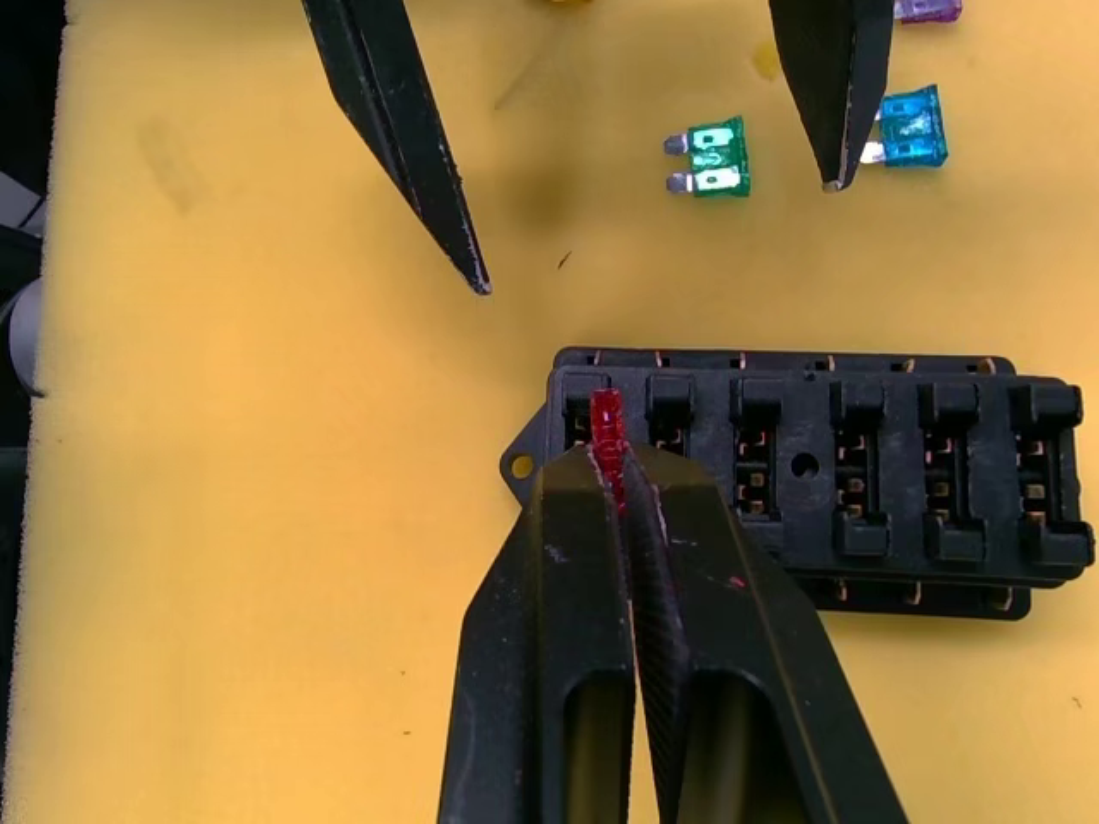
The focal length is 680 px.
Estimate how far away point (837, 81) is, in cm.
11.3
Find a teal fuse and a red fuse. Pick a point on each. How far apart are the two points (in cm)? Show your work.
Teal fuse: pixel (909, 138), depth: about 15.0 cm
Red fuse: pixel (608, 424), depth: about 10.5 cm
Offset across the image: about 9.7 cm
Depth offset = 15.0 - 10.5 = 4.5 cm
Distance = sqrt(offset across the image^2 + depth offset^2) = sqrt(9.7^2 + 4.5^2) = 10.7 cm
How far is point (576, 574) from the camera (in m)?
0.07
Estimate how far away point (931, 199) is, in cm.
15.3
